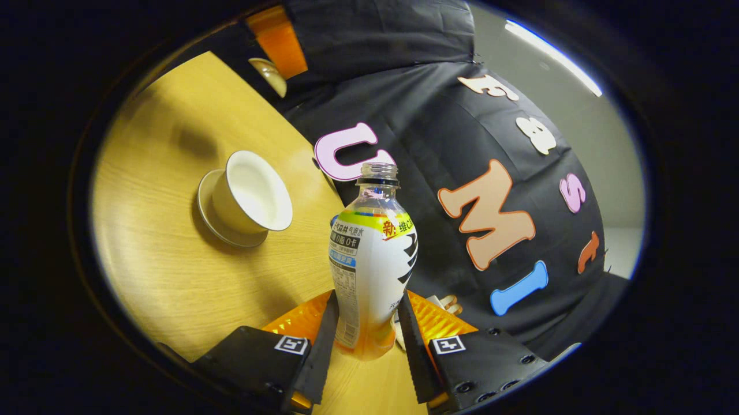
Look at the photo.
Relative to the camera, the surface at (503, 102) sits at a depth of 63.1 cm.
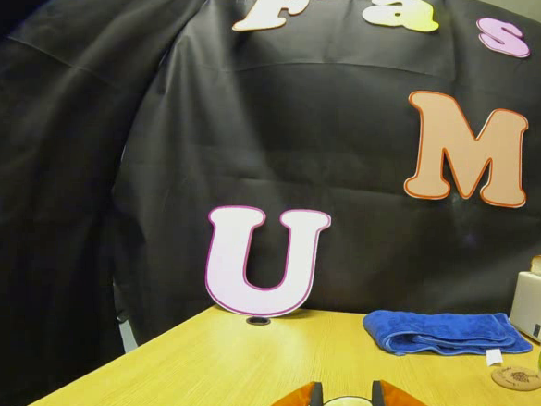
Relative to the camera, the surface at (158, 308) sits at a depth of 69.6 cm.
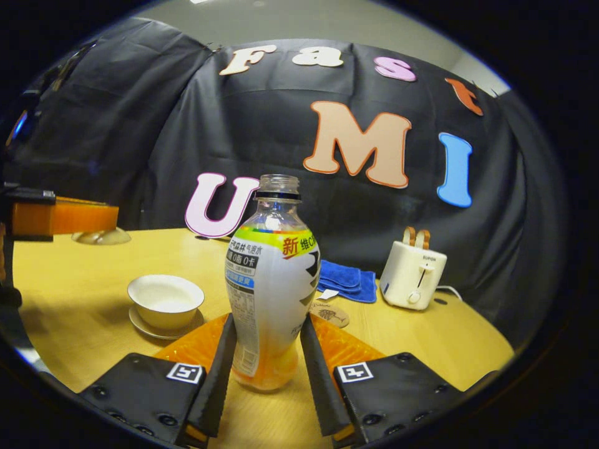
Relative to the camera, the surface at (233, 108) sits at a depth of 74.3 cm.
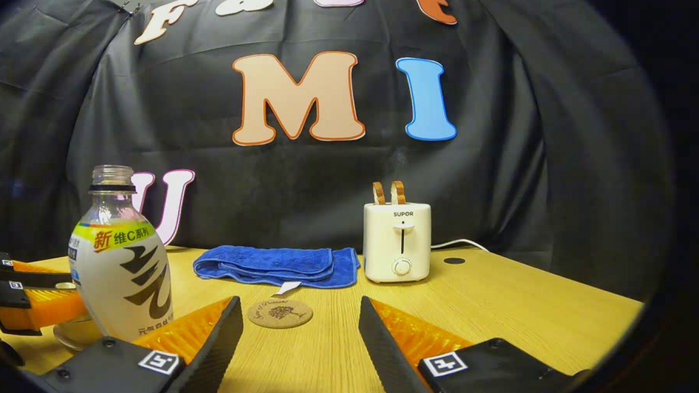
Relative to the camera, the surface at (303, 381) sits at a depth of 17.0 cm.
